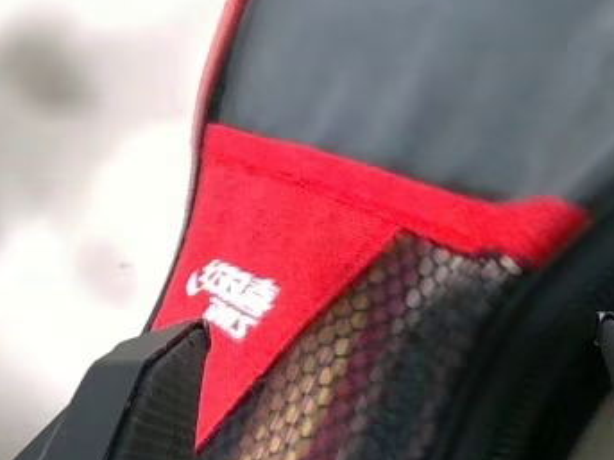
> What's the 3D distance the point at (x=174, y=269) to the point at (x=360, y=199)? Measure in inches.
about 2.6 inches
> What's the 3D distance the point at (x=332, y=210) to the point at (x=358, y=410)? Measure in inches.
about 1.5 inches
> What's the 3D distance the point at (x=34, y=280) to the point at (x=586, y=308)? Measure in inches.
about 8.5 inches
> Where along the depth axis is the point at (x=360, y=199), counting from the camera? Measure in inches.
about 5.1 inches
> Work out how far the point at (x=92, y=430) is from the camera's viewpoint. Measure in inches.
about 2.7 inches
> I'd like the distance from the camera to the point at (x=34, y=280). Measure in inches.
about 10.3 inches
